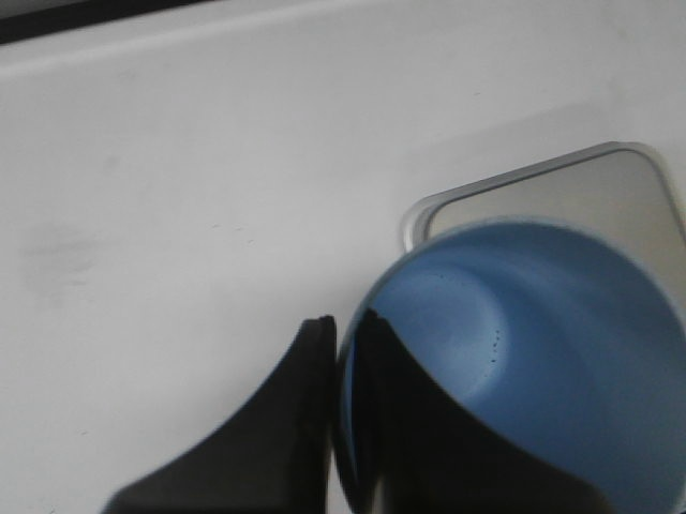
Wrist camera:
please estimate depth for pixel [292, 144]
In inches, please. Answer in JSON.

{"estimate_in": 12.2}

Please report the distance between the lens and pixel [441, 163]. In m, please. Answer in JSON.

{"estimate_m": 0.315}

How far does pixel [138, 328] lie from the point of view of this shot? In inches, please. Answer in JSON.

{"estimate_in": 11.1}

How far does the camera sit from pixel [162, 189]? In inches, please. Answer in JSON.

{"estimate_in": 11.7}

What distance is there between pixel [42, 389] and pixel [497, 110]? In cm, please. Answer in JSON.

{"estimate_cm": 29.9}

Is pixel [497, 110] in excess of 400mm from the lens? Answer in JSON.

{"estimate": false}

